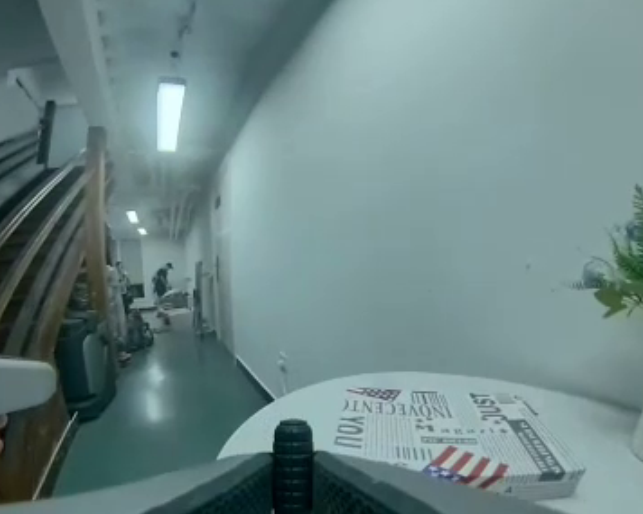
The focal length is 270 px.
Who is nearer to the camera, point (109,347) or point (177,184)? Between point (109,347) and point (177,184), the one that comes first in depth is point (109,347).
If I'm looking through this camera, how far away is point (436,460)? In camera coordinates, point (436,460) has a depth of 0.6 feet.
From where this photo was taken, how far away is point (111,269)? Relative to the camera, point (111,269) sits at a depth of 7.1 feet.
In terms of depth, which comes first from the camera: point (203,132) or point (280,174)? Between point (203,132) and point (280,174), the lens is nearest to point (280,174).
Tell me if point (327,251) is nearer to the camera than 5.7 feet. Yes.
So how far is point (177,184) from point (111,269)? Point (111,269) lies at a distance from point (177,184) of about 6.6 feet.
